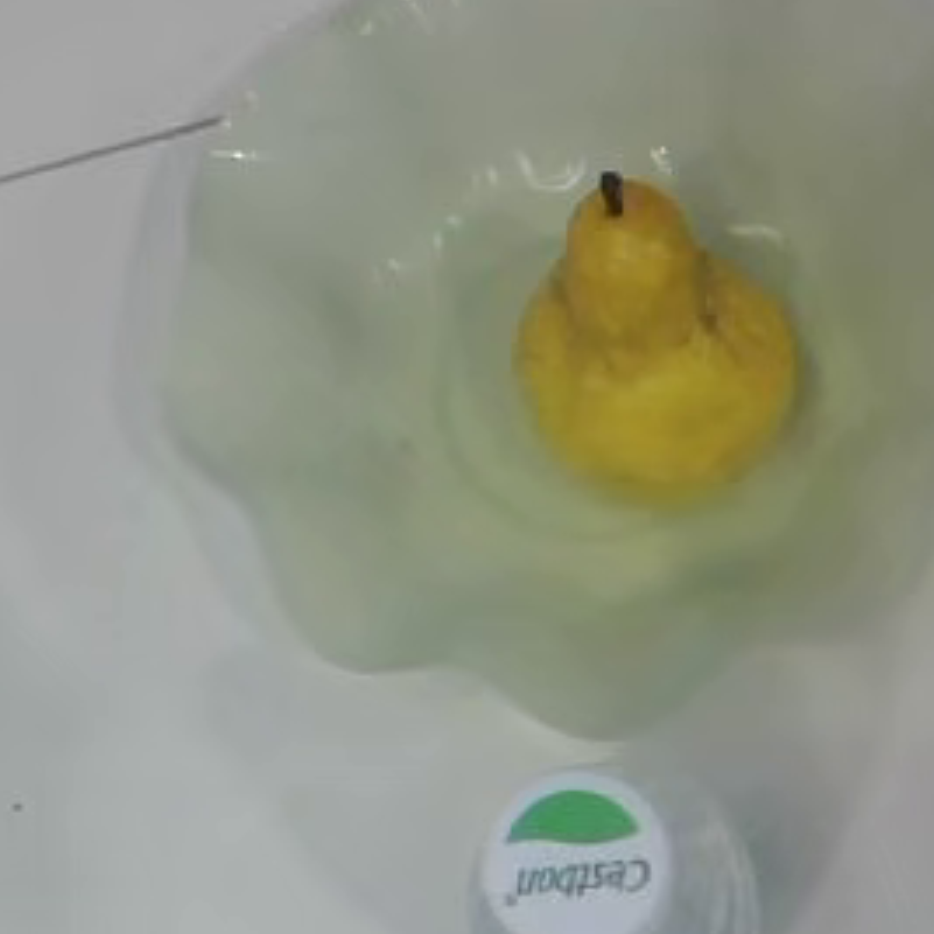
What would you say the width of the yellow pear @ [652, 344] is? Tell me briefly.
Edge to edge, the yellow pear @ [652, 344] spans 70 mm.
In this picture, how far from the camera is the yellow pear @ [652, 344]? Tell me briefly.
Seen from the camera, the yellow pear @ [652, 344] lies at a depth of 412 mm.
Range to the bottle cap @ [582, 848]? Tell me briefly.
The estimated depth of the bottle cap @ [582, 848] from the camera is 279 mm.
